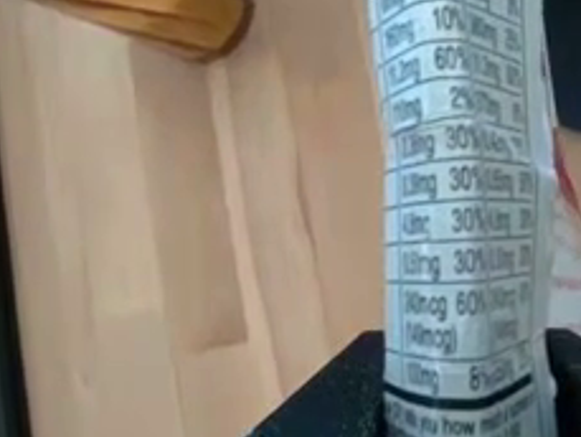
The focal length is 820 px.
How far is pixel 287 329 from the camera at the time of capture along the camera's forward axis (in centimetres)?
44.5

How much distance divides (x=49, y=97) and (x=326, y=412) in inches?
18.73

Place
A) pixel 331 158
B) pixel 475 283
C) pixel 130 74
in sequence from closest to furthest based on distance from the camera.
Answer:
pixel 475 283 → pixel 331 158 → pixel 130 74

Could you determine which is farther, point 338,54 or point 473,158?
point 338,54

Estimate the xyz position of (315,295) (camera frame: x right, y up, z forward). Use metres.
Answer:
(0.015, -0.041, 0.441)

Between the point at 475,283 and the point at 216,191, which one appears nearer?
the point at 475,283

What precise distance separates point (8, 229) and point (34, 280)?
3.7cm

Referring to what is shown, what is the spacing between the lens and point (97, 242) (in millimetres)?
496

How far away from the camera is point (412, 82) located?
82mm

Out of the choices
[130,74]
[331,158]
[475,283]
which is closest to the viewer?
[475,283]

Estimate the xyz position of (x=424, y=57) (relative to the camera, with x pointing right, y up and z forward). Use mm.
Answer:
(14, 16, 82)

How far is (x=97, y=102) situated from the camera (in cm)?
50.8

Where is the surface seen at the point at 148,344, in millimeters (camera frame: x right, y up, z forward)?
(-78, -71, 475)

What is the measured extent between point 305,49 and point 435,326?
15.60 inches

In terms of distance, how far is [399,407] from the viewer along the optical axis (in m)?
0.081

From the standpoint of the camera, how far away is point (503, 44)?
8.5 centimetres

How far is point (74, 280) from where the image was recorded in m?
0.499

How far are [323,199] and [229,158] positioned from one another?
0.062 m

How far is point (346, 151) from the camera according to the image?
1.459ft

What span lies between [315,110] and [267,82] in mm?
34

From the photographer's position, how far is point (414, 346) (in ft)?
0.263

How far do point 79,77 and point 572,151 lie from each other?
29.6 centimetres

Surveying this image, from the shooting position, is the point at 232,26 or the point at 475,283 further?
the point at 232,26
